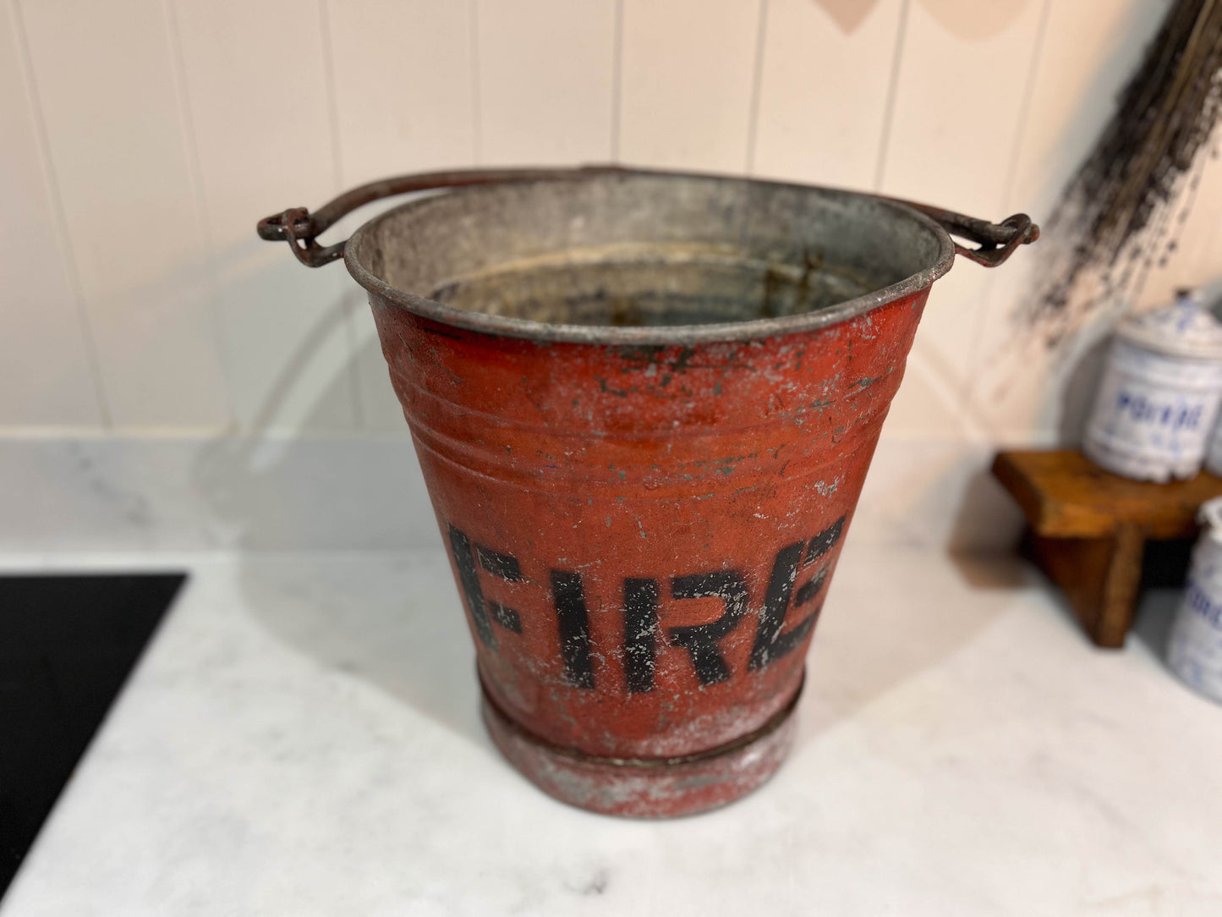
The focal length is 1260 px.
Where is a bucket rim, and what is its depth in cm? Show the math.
Pixel: (656, 330)
Edge pixels: (363, 286), (950, 266)
Size in pixels = sqrt((950 - 363)**2 + (286 - 266)**2) = 587 px
True size ~ 25.1 cm
Depth = focal length * true size / size in pixels = 1260 * 25.1 / 587 = 53.9 cm
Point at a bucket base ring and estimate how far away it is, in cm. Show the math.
Pixel: (644, 774)
Edge pixels: (510, 762), (776, 769)
Size in pixels = sqrt((776 - 510)**2 + (769 - 762)**2) = 266 px
True size ~ 14.9 cm
Depth = focal length * true size / size in pixels = 1260 * 14.9 / 266 = 70.6 cm
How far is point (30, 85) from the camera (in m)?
0.784
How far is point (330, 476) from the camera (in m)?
0.914
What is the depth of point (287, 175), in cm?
81.4
